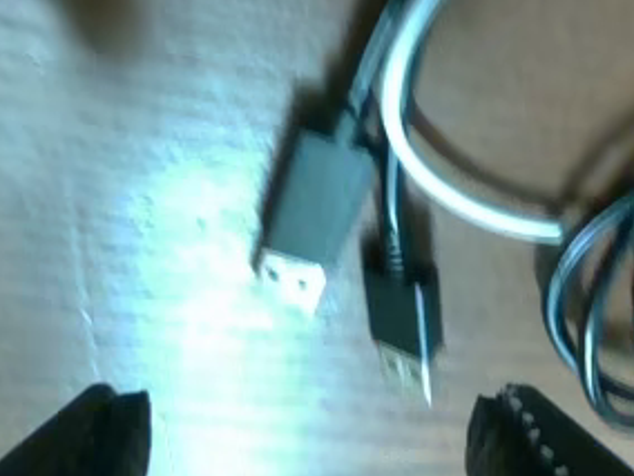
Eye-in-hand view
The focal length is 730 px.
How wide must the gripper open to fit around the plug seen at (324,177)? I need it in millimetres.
16 mm
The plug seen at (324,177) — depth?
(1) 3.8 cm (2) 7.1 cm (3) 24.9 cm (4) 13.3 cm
4
